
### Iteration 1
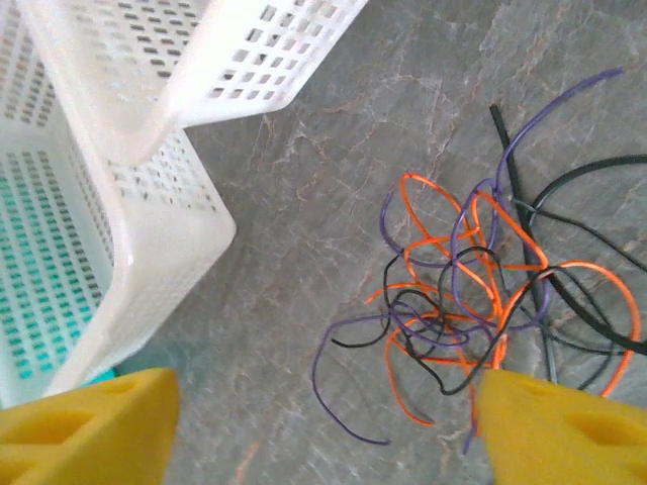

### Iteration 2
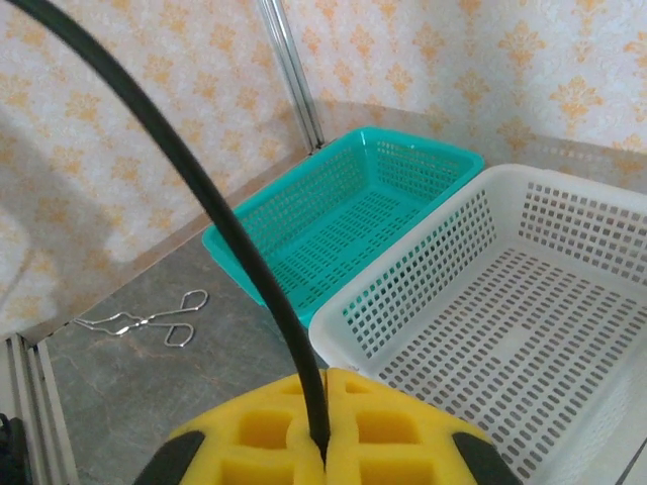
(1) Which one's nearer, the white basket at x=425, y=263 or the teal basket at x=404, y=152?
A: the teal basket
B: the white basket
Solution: B
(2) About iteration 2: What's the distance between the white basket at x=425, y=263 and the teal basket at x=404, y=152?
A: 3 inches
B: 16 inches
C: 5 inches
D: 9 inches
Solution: D
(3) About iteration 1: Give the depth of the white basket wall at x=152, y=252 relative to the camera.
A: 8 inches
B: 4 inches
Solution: A
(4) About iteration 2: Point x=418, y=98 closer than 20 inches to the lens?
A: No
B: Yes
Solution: A
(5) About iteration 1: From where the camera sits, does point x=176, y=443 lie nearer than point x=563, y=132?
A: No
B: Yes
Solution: A
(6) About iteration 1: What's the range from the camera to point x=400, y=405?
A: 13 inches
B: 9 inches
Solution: B
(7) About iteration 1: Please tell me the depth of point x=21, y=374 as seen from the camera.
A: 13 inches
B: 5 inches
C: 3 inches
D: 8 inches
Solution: A
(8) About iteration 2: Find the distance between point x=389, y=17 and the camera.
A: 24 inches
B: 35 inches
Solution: A
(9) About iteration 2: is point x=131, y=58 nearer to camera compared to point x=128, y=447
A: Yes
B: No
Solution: B
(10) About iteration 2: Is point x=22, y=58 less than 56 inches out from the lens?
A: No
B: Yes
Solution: B
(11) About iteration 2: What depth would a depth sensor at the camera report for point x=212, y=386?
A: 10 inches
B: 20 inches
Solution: B
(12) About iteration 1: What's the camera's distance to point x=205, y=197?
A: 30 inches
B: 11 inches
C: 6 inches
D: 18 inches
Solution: B
